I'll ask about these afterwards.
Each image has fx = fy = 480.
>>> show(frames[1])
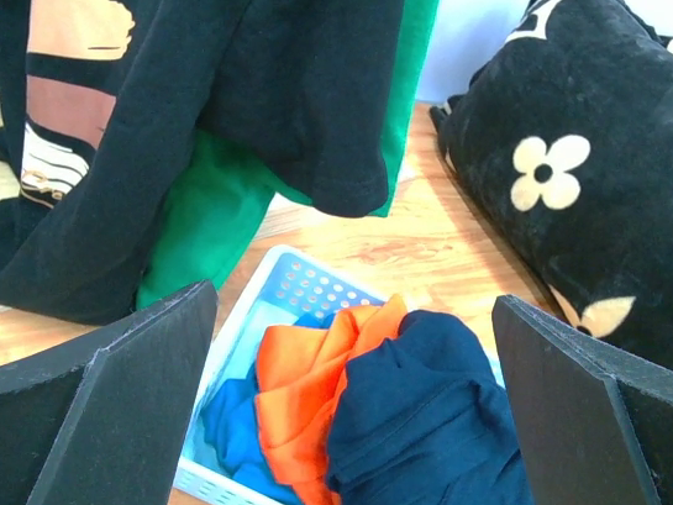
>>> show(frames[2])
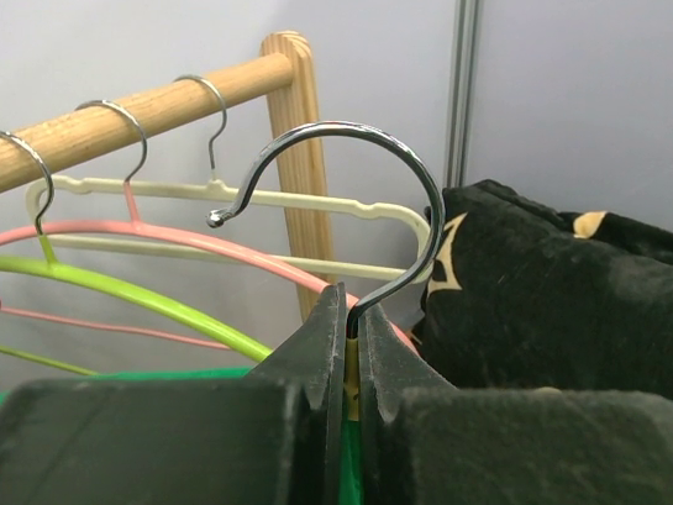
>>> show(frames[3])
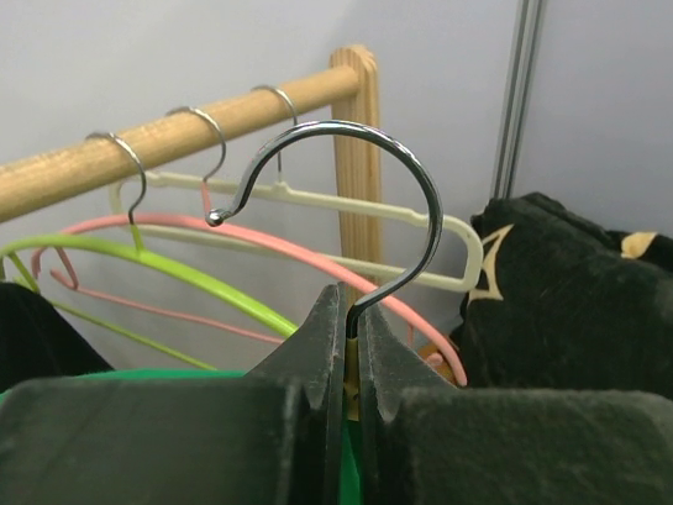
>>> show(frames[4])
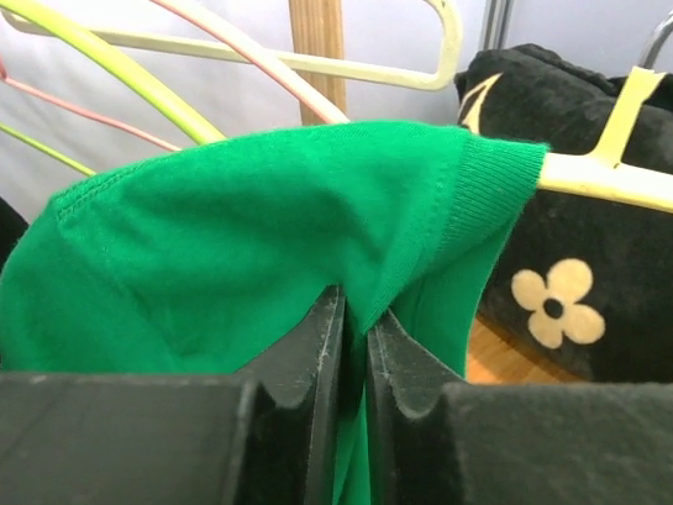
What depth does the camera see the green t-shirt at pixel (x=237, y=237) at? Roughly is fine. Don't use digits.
six inches
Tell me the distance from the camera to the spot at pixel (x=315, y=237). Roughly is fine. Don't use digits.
five inches
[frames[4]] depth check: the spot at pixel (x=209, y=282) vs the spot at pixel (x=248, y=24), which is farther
the spot at pixel (x=248, y=24)
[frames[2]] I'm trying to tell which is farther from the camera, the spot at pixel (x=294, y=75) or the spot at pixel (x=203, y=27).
the spot at pixel (x=203, y=27)
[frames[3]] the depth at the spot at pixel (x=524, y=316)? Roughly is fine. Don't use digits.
twenty-four inches
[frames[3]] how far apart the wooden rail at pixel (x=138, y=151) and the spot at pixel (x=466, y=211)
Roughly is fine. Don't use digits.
twenty-six inches
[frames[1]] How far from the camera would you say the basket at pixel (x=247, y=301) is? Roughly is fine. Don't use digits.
sixteen inches
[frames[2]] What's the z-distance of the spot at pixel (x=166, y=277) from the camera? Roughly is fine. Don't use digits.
twenty-three inches
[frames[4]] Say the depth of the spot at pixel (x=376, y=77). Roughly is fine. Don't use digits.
thirteen inches
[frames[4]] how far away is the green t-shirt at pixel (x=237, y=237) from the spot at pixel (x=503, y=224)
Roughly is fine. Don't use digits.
three inches
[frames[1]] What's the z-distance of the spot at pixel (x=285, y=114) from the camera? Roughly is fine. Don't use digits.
ten inches
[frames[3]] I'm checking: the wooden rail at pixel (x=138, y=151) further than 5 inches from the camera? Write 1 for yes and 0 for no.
1
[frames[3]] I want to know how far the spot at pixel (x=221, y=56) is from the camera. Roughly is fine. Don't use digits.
twenty inches
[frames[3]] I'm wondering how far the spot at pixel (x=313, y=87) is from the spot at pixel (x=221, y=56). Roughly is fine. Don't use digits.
eight inches
